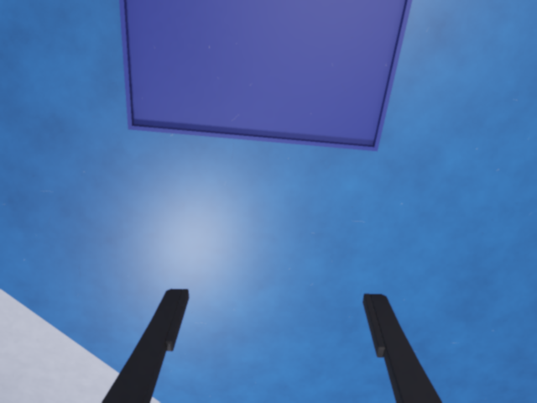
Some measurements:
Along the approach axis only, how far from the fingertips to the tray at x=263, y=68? 282 mm
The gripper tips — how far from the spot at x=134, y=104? 311 mm
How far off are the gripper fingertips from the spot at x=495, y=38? 362 mm
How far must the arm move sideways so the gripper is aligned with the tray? 16 mm left
